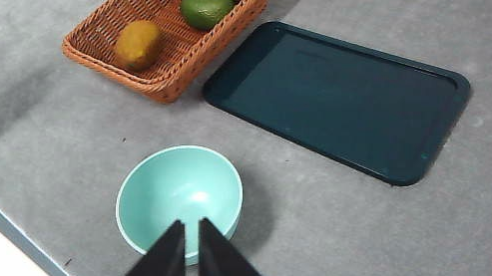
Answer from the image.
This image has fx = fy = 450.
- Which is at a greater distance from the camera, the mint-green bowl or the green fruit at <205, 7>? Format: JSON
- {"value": "green fruit"}
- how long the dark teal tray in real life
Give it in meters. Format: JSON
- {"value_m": 0.265}
